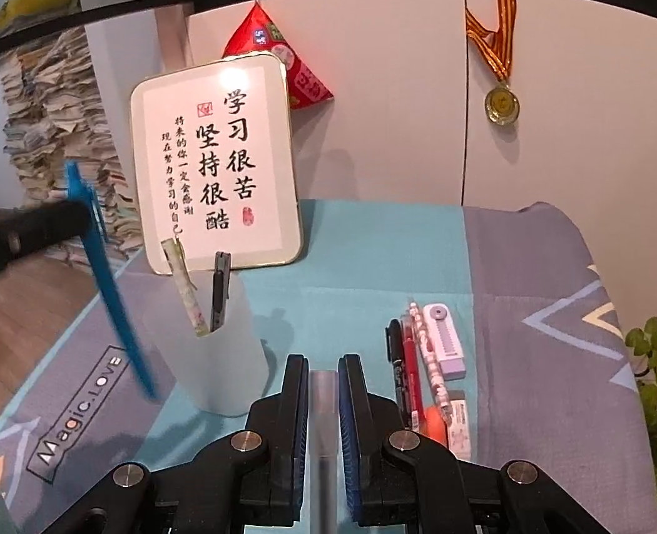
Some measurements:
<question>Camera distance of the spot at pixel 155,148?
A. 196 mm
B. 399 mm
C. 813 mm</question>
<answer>B</answer>
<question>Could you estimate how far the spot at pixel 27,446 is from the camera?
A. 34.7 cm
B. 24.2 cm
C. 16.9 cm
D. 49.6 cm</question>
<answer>B</answer>
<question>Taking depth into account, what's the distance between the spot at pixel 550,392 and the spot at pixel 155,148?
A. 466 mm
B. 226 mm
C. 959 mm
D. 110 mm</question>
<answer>A</answer>
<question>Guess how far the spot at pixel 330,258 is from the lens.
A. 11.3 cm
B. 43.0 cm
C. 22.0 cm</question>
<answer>B</answer>
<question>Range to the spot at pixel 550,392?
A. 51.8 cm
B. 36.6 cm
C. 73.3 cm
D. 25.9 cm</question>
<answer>D</answer>
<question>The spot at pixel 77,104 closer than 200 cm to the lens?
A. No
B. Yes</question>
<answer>B</answer>
